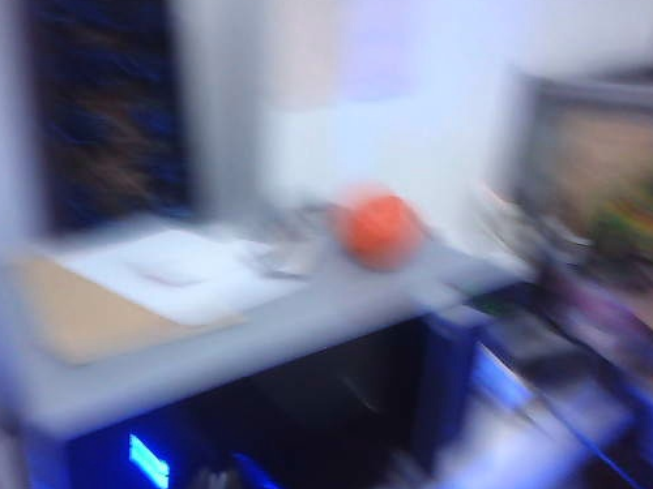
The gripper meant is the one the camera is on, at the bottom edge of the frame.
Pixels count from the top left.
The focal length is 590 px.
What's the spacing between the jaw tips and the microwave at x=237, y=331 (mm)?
Something like 377 mm.
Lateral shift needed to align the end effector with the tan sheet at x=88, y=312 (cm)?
That's 15.1 cm left.
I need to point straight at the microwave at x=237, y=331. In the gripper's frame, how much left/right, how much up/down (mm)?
It's 24 mm left and 211 mm down.
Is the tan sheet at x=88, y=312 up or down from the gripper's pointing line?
It's down.
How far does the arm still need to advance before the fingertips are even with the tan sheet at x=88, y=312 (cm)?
About 34.1 cm.
